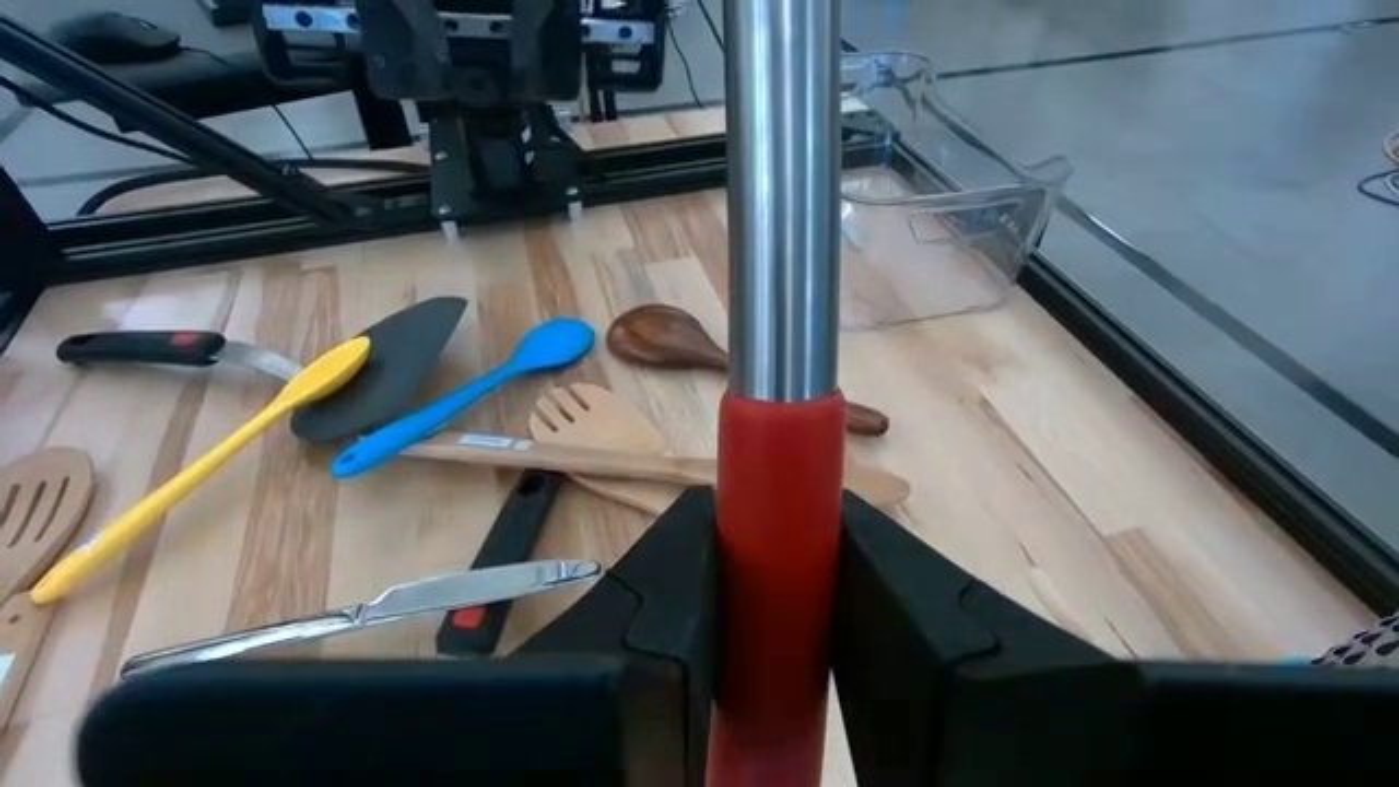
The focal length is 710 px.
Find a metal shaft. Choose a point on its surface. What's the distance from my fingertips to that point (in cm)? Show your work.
Where the fingertips would meet: at (768, 517), depth ≈ 10.9 cm
Metal shaft: at (781, 200), depth ≈ 8.1 cm
Forward = object depth − fingertip depth = 8.1 − 10.9 = -2.8 cm
Right of the fingertips ≈ -0.1 cm
Down from the fingertips ≈ -4.1 cm
Straight-line distance = √(forward² + right² + down²) = √((-2.8)² + (-0.1)² + (-4.1)²) = 5.0 cm
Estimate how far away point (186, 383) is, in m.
0.466
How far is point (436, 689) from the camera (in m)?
0.035
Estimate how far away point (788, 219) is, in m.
0.081
